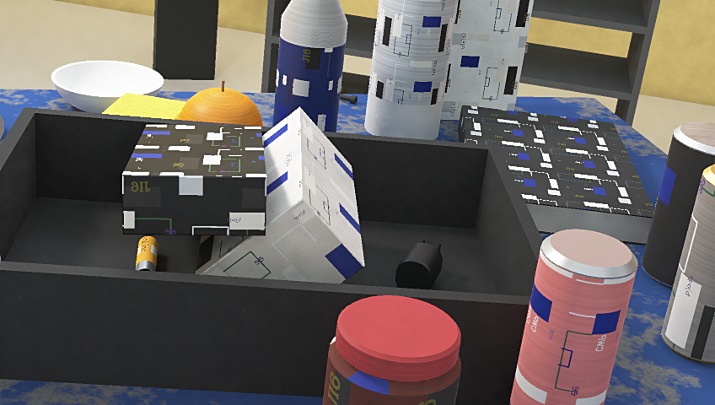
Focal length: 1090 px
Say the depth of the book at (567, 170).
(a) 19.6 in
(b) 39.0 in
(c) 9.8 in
(b) 39.0 in

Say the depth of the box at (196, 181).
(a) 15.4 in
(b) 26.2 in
(b) 26.2 in

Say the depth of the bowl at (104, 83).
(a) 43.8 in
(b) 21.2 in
(a) 43.8 in

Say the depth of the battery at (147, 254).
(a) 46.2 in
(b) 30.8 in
(b) 30.8 in

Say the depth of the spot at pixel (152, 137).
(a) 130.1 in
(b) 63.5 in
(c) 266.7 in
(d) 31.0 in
(d) 31.0 in

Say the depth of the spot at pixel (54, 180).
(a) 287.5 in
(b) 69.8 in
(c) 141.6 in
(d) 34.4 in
(d) 34.4 in

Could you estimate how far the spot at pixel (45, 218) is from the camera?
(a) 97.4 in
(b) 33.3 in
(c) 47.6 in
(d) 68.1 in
(b) 33.3 in

